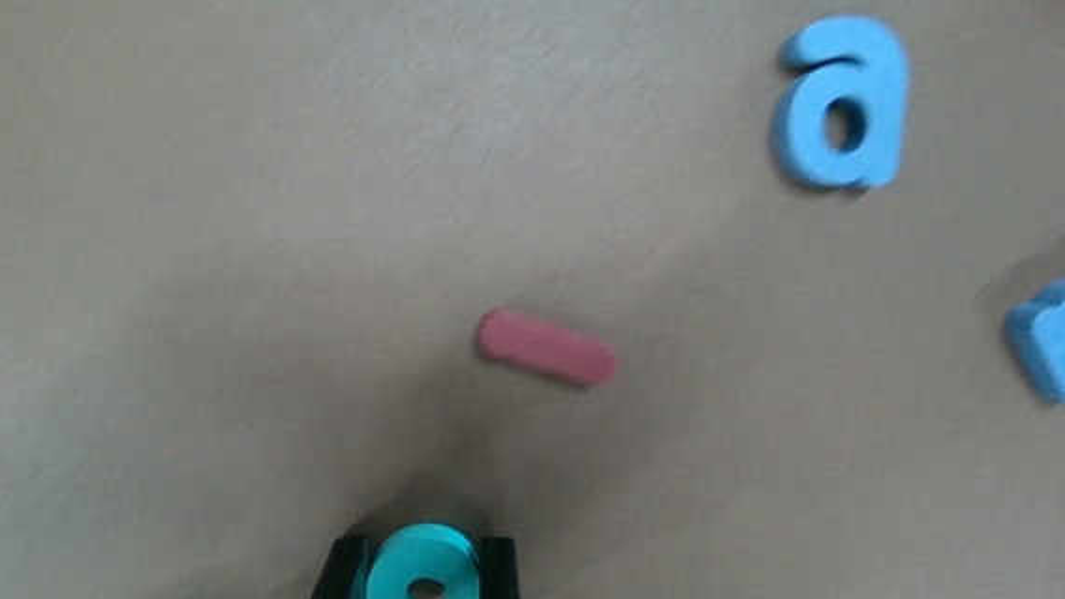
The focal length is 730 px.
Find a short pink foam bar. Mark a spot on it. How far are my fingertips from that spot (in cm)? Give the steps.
Where the fingertips would meet: pixel (424, 581), depth ≈ 16.4 cm
Short pink foam bar: pixel (545, 348), depth ≈ 15.0 cm
Forward = object depth − fingertip depth = 15.0 − 16.4 = -1.4 cm
Right of the fingertips ≈ 2.6 cm
Down from the fingertips ≈ -5.4 cm
Distance = √(forward² + right² + down²) = √((-1.4)² + 2.6² + (-5.4)²) = 6.2 cm
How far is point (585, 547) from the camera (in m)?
0.161
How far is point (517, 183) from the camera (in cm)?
15.1
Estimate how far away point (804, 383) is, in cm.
16.0
